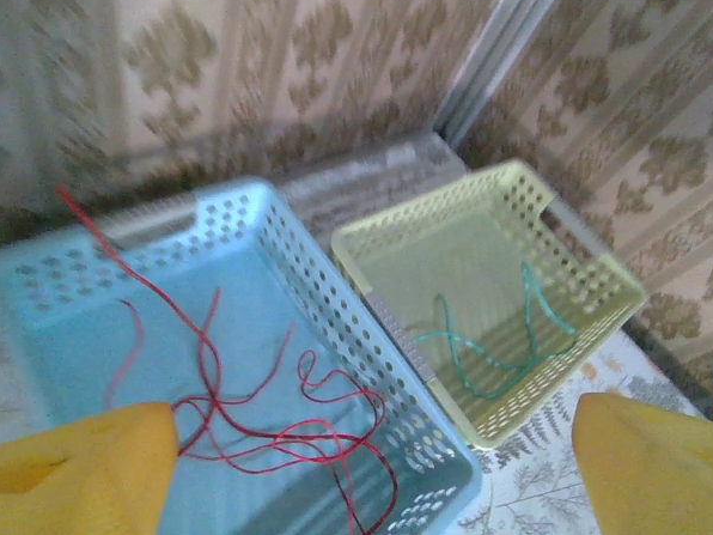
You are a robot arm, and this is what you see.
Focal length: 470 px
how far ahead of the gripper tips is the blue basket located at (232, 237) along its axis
Roughly 31.6 centimetres ahead of the tips.
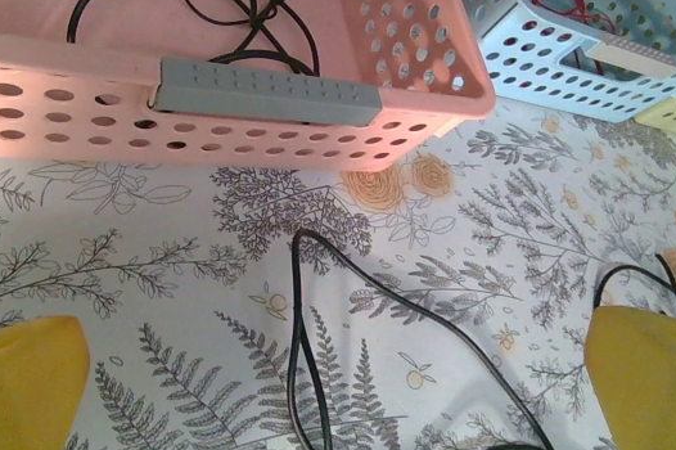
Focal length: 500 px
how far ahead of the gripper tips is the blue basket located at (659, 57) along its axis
Roughly 24.7 centimetres ahead of the tips.
